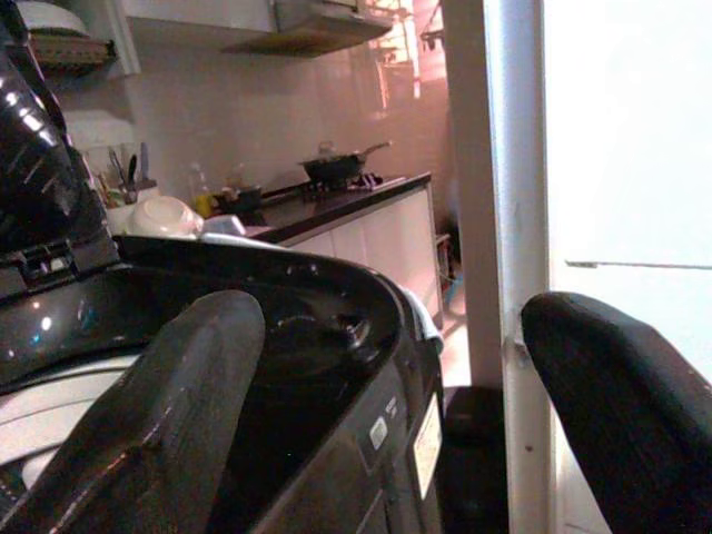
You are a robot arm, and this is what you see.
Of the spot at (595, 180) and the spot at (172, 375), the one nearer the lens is the spot at (172, 375).
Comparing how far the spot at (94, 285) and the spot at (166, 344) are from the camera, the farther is the spot at (94, 285).
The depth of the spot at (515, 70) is 12.9 inches.
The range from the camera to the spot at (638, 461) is 2.6 inches.
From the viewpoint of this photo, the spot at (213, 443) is 2.9 inches away.
